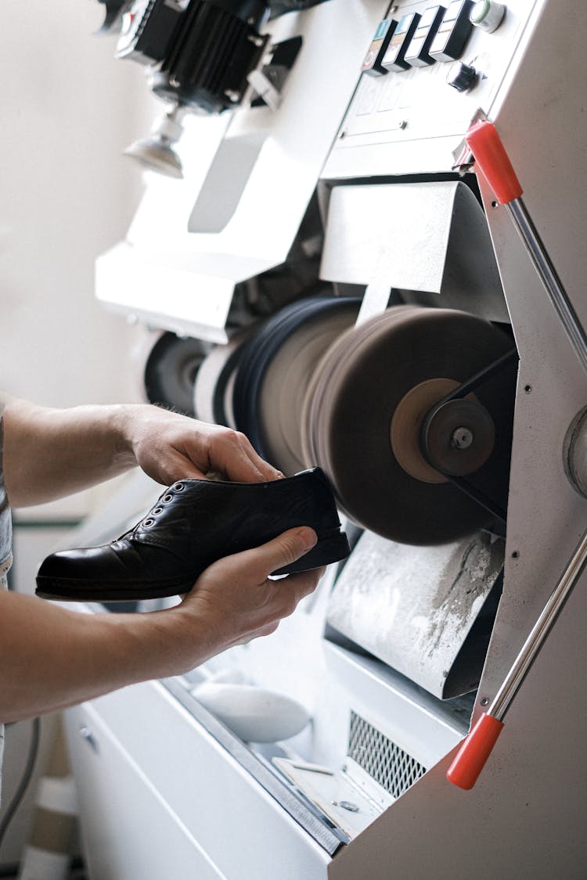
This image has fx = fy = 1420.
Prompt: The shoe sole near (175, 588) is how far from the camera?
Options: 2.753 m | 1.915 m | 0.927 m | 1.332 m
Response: 1.332 m

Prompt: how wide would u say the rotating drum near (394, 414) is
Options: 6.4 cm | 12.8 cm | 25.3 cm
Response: 25.3 cm

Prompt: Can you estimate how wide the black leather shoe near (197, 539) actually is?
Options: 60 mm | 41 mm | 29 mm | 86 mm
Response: 86 mm

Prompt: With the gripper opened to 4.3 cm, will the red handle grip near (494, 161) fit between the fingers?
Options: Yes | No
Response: Yes

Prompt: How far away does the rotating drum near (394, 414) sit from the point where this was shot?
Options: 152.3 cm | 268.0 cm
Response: 152.3 cm

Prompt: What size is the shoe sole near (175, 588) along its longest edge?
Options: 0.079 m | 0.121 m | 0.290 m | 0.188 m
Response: 0.290 m

